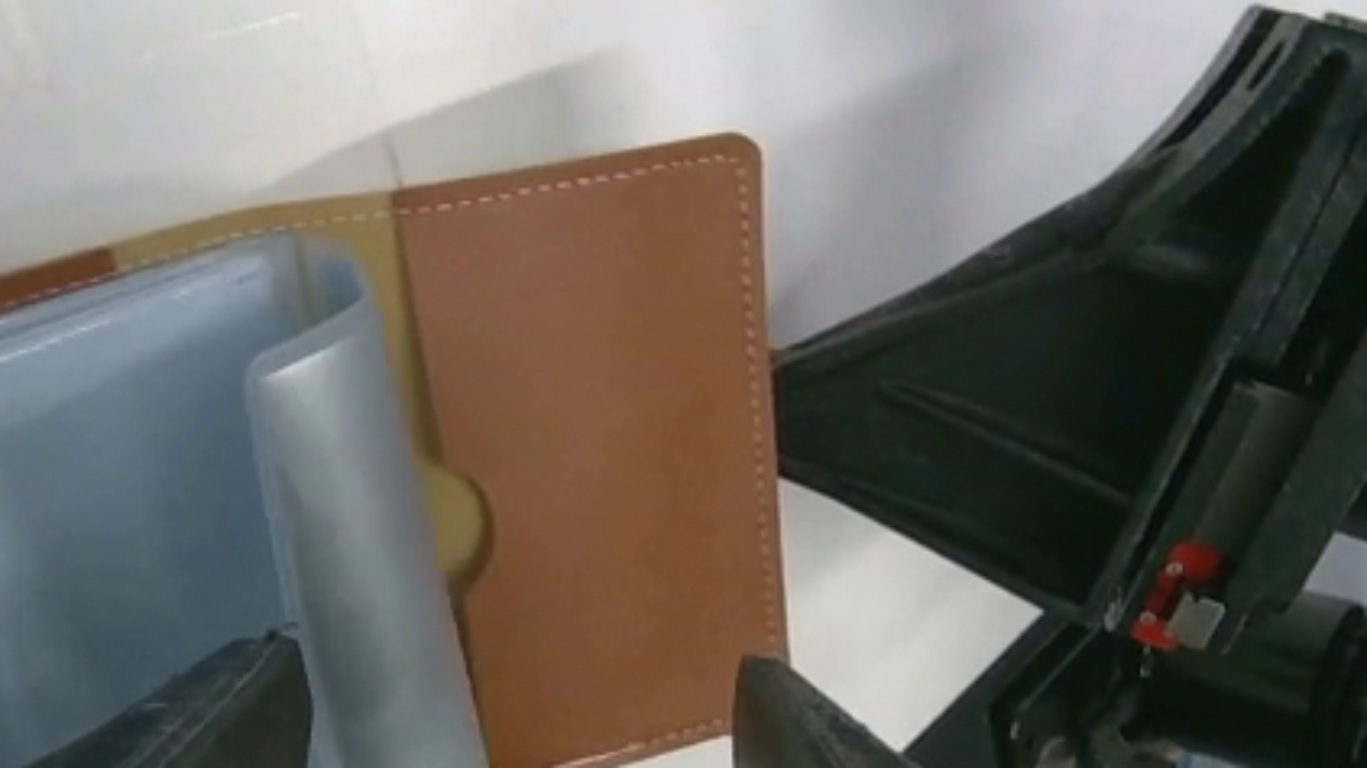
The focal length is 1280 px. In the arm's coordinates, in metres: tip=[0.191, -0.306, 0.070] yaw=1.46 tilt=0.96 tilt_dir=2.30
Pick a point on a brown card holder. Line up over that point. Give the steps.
Brown card holder: pixel (574, 309)
Spot straight below the gripper: (403, 621)
Gap right in the picture ≈ 0.041 m
Gap up in the picture ≈ 0.037 m
Picture right, in the arm's axes = (cos(yaw), sin(yaw)) = (cos(1.46), sin(1.46)) = (0.111, 0.994)
Picture up, in the arm's axes = (-sin(yaw), cos(yaw)) = (-0.994, 0.111)
Move = gap right · picture right + gap up · picture up = 0.041 · (0.111, 0.994) + 0.037 · (-0.994, 0.111) = (-0.032, 0.045) m
New position = tip + move = (0.191, -0.306) + (-0.032, 0.045) = (0.159, -0.261) m
Length of the move = √((-0.032)² + 0.045²) = 0.055 m
Lined up to begin with (within 0.02 m)? 0.055 ≥ 0.02, so no
